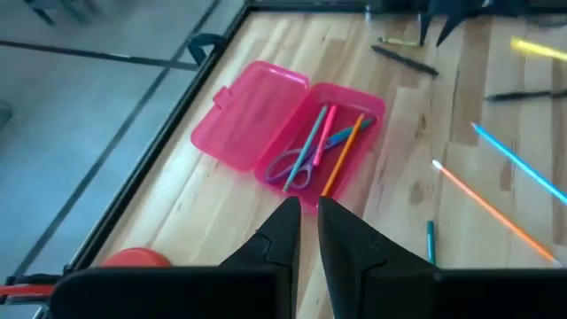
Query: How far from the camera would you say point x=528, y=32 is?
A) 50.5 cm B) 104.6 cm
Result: A
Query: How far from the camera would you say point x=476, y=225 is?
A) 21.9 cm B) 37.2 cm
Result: B
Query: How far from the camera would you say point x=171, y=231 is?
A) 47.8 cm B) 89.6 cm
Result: A
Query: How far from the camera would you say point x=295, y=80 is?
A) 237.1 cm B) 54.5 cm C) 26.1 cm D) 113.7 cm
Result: B
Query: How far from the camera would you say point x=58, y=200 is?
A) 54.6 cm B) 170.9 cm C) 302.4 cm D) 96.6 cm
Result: B
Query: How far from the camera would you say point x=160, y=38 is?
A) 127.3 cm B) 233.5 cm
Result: B
